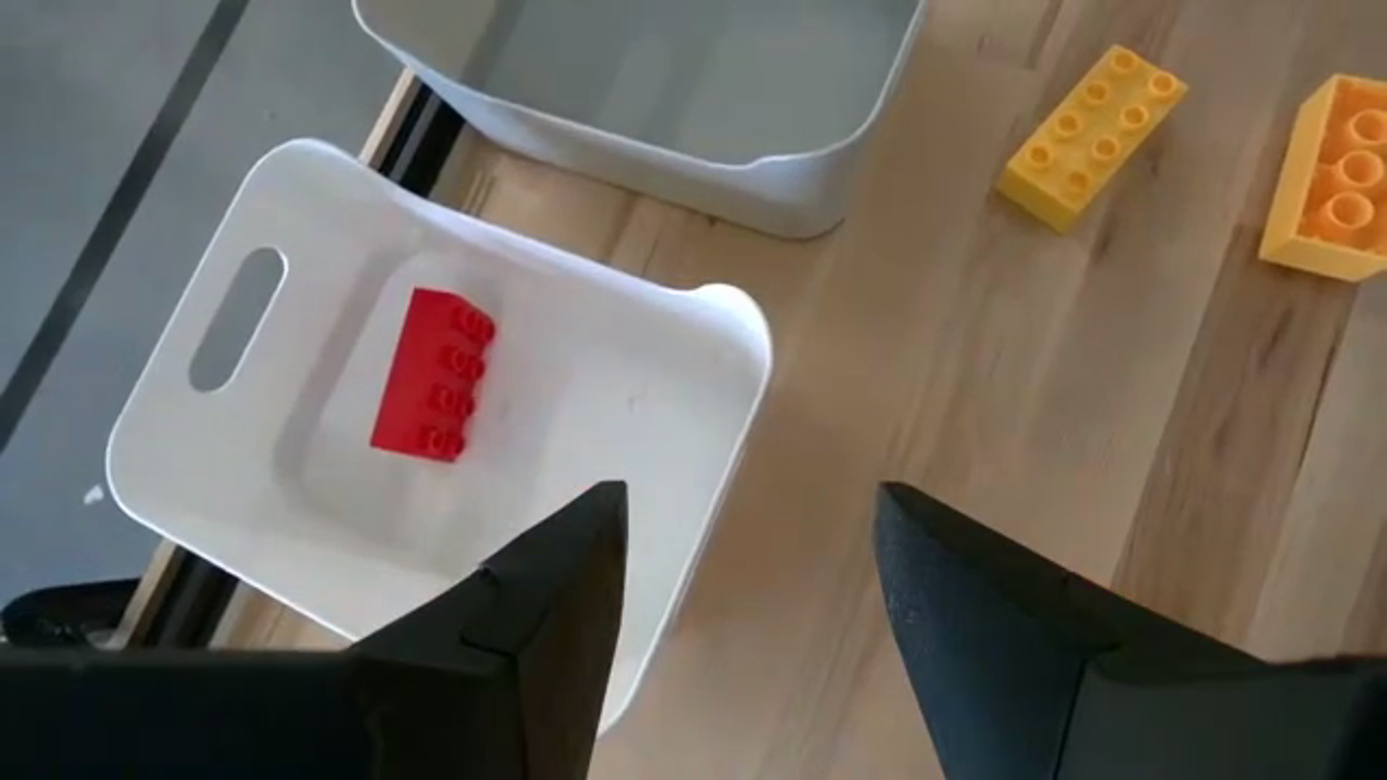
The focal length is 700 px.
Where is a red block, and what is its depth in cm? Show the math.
Location: (449, 328)
Edges: (414, 455), (457, 296)
Span in pixels = sqrt((457 - 414)**2 + (455 - 296)**2) = 165 px
Real span ~ 6.3 cm
Distance = focal length * real span / span in pixels = 700 * 6.3 / 165 = 26.7 cm
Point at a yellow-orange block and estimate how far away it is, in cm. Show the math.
Location: (1063, 170)
Edges: (1026, 209), (1151, 65)
Span in pixels = sqrt((1151 - 1026)**2 + (209 - 65)**2) = 191 px
Real span ~ 6.7 cm
Distance = focal length * real span / span in pixels = 700 * 6.7 / 191 = 24.6 cm
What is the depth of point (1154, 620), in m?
0.07
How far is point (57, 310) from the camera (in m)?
1.32
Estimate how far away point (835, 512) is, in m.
0.26
